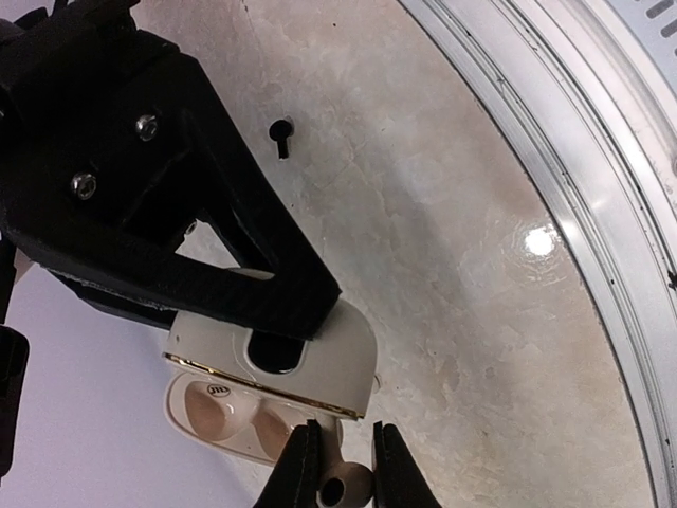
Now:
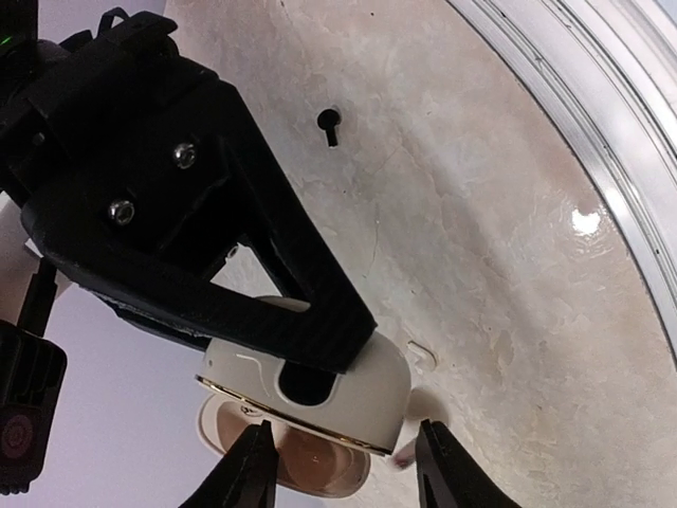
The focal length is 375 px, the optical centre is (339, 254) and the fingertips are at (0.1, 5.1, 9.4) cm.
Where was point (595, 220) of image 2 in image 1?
[548, 248]
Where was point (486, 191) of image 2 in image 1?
[436, 212]
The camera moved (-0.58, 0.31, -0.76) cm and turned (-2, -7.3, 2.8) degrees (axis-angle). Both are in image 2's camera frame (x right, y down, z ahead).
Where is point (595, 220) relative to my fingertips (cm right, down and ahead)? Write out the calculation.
Match in image 1: (548, 248)
Lens distortion: too large to triangulate
Depth ≈ 17.0 cm
Right of the camera ≈ 13.9 cm
Down from the camera ≈ -1.9 cm
From the fingertips = (right, down, depth) − fingertips = (13.9, -1.9, 17.0) − (0.1, 5.1, 9.4) = (13.8, -7.0, 7.6) cm
Is that point where the fingertips would close? no
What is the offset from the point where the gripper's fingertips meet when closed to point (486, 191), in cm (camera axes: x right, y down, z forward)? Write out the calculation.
Match in image 1: (436, 212)
Lens distortion: small
Corrected for the turn = (436, 212) rotated by (2, 7.3, -2.8) degrees = (487, 190)
Disparity in x = 487 − 486 = 1 px, too small to triangulate
Depth ≈ 21.5 cm
Right of the camera ≈ 9.0 cm
Down from the camera ≈ -3.9 cm
From the fingertips = (right, down, depth) − fingertips = (9.0, -3.9, 21.5) − (0.1, 5.1, 9.4) = (8.9, -9.0, 12.1) cm
Is that point where the fingertips would close? no
